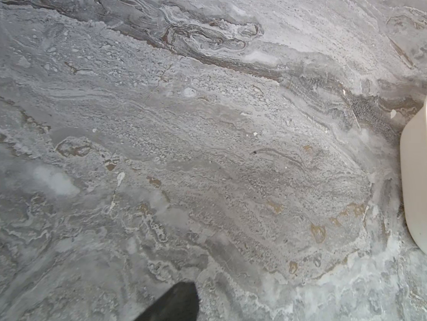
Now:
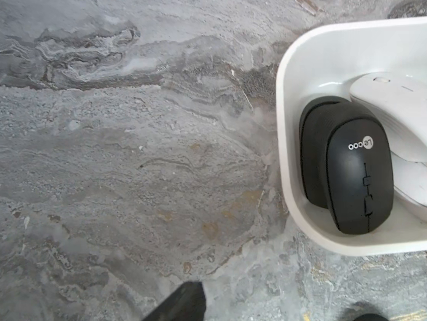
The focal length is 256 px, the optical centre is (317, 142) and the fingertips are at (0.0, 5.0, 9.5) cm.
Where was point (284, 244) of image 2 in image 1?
[385, 263]
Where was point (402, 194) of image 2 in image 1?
out of view
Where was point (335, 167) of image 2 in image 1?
out of view
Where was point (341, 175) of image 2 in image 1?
out of view
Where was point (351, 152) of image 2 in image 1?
out of view
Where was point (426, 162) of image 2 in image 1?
out of view
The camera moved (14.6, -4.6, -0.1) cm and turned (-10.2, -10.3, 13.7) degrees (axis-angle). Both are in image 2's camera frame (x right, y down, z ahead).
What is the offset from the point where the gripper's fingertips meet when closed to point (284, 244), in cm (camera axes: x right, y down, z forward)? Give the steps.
Match in image 1: (385, 263)
Lens distortion: small
Corrected for the turn = (385, 263) rotated by (10.2, 10.3, -13.7) degrees = (454, 193)
Disparity in x = 454 - 284 = 170 px
Pixels from centre = 454 - 317 = 137 px
Depth = (focal length * move right - pixels from centre * move ahead) / disparity = (256 * 14.6 - 137 * (-0.1)) / 170 = (3737.6 - (-13.7)) / 170 = 3751.3 / 170 = 22.1 cm
Right of the camera: about -2.8 cm
Down from the camera: about 8.2 cm
From the fingertips = (right, down, depth) - fingertips = (-2.8, 8.2, 22.1) - (0.0, 5.0, 9.5) = (-2.8, 3.2, 12.6) cm
Would closing now pinch that exact spot? no
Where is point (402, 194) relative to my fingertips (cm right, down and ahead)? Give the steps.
Match in image 1: out of view, so can't triangulate
Depth by eye: about 21.2 cm
Right of the camera: about 7.1 cm
Down from the camera: about 4.0 cm
From the fingertips = (right, down, depth) - fingertips = (7.1, 4.0, 21.2) - (0.0, 5.0, 9.5) = (7.1, -1.0, 11.7) cm
Would closing now pinch that exact spot? no
